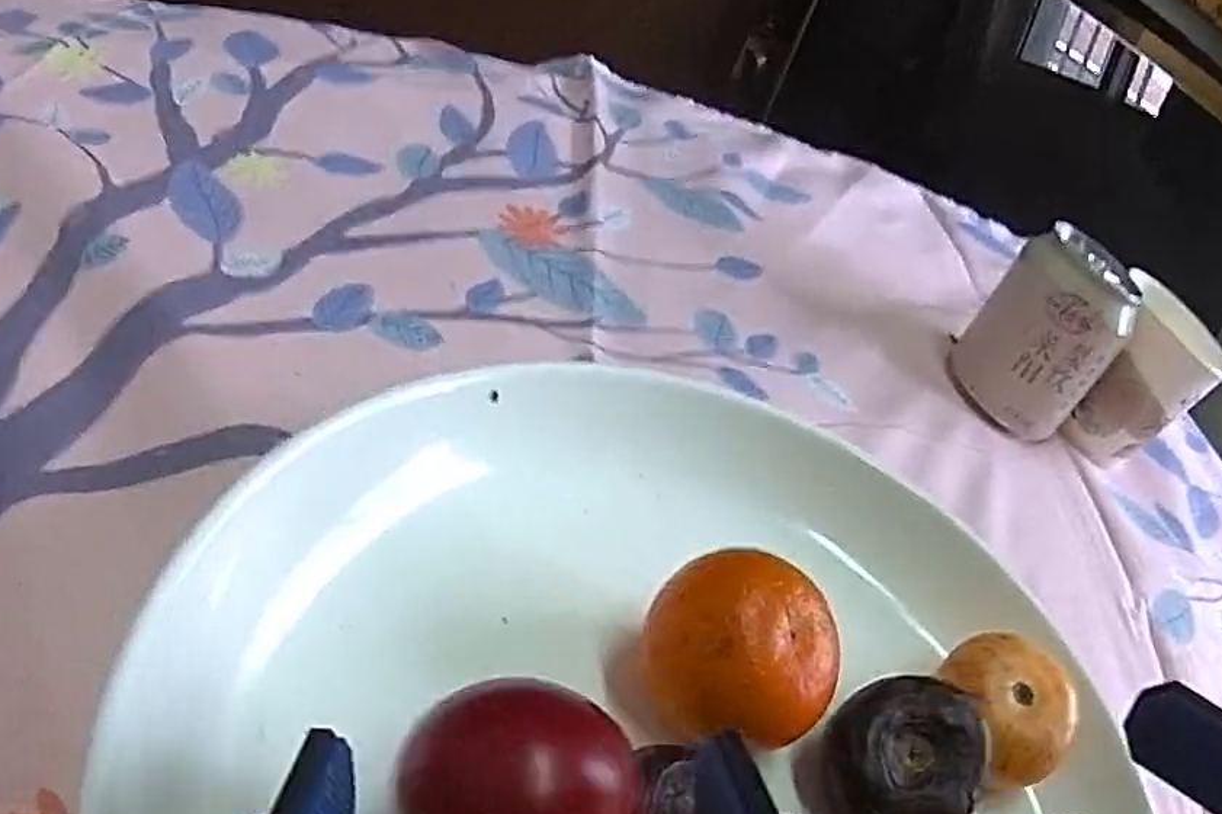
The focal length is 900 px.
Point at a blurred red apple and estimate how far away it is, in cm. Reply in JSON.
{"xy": [522, 794], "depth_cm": 12.2}
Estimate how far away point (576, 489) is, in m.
0.226
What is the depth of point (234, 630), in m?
0.158
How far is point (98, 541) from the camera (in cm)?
19.0
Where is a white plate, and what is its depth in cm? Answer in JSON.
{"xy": [478, 508], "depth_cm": 21.0}
